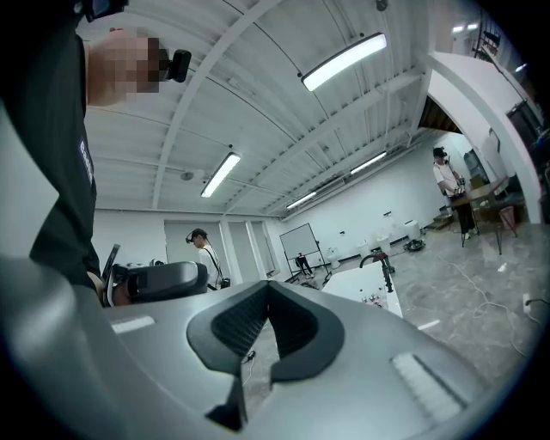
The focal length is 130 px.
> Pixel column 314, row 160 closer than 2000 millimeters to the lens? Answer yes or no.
no
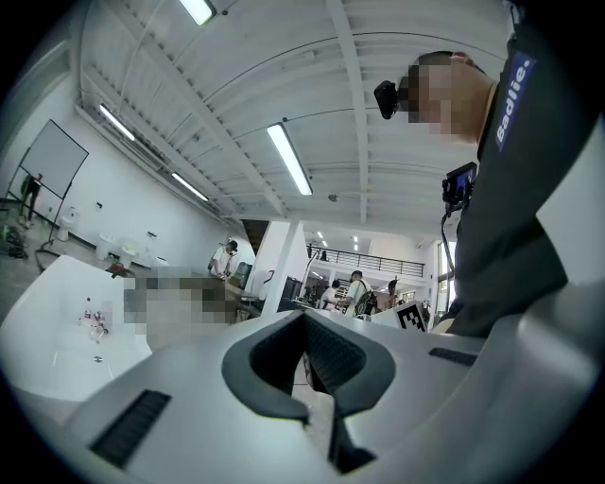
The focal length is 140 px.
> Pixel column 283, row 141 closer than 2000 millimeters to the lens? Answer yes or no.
yes
